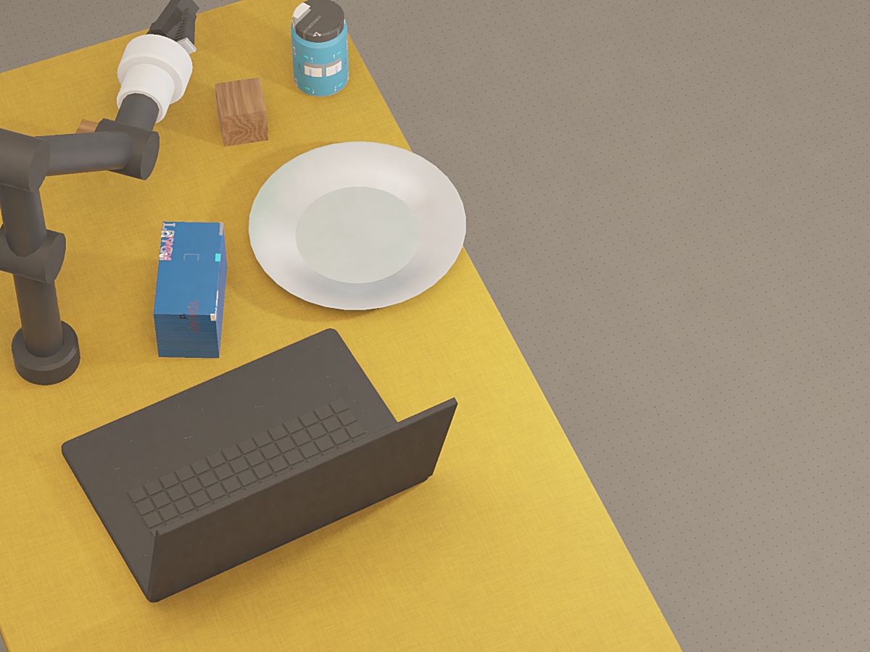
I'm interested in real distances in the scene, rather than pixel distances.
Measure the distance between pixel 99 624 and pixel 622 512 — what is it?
3.880ft

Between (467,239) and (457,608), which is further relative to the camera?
(467,239)

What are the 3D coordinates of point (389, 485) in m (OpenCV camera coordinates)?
(-0.049, 0.172, 3.451)

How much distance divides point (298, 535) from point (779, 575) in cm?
108.8

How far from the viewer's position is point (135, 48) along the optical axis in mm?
3640

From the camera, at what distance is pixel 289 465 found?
11.484ft

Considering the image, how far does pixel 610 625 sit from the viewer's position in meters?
3.388

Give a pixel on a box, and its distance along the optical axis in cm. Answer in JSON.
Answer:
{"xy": [191, 290], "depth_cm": 356.1}

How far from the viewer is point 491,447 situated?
3529 millimetres

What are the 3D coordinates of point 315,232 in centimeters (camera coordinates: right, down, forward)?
(-13.8, -10.8, 371.0)

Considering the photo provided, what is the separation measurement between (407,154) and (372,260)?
151 mm

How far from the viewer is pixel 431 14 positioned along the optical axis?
4.969 meters

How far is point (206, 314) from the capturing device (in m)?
3.540

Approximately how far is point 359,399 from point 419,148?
129.8 centimetres

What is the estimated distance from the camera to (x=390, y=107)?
4853mm

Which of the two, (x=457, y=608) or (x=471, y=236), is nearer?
(x=457, y=608)

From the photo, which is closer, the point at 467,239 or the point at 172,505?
the point at 172,505

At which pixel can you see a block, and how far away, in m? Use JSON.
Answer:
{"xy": [172, 17], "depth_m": 3.711}

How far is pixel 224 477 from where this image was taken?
3.490 meters
